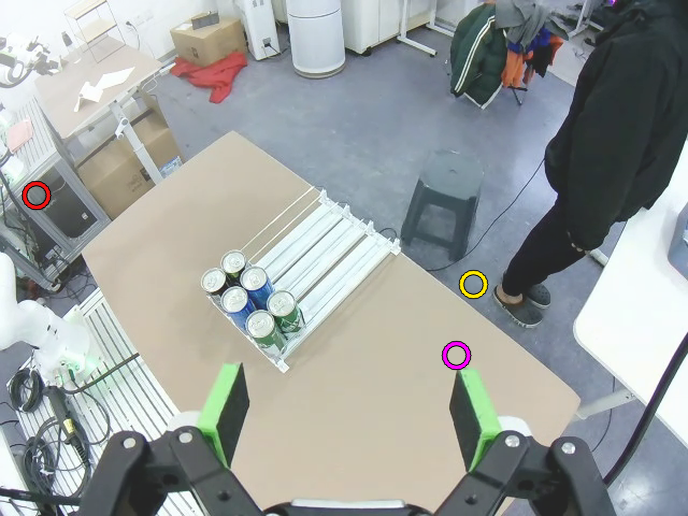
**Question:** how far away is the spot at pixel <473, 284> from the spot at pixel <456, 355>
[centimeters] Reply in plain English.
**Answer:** The distance is about 113.5cm.

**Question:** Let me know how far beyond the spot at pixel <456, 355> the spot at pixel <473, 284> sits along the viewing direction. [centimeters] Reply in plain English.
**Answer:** The spot at pixel <473, 284> is 105.6cm farther back.

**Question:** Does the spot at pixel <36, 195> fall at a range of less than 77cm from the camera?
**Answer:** no

